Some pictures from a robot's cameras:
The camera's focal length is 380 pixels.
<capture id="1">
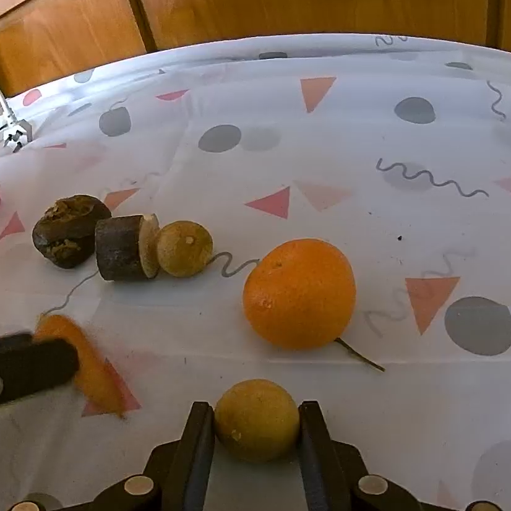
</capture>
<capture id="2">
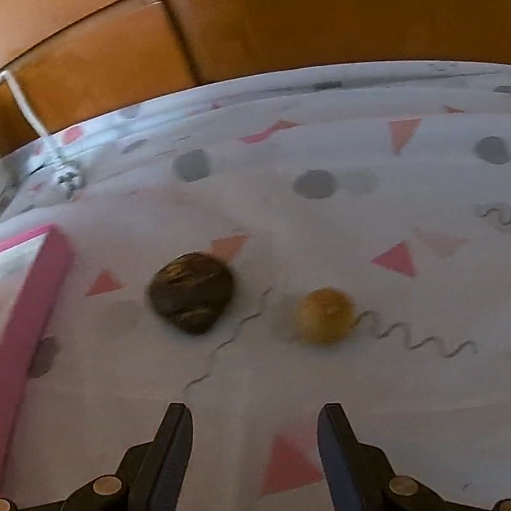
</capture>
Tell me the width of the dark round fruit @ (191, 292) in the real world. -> 4.1 cm
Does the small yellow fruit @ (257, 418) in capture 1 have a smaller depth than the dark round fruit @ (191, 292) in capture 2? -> yes
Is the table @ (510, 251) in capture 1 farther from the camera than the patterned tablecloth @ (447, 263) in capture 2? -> no
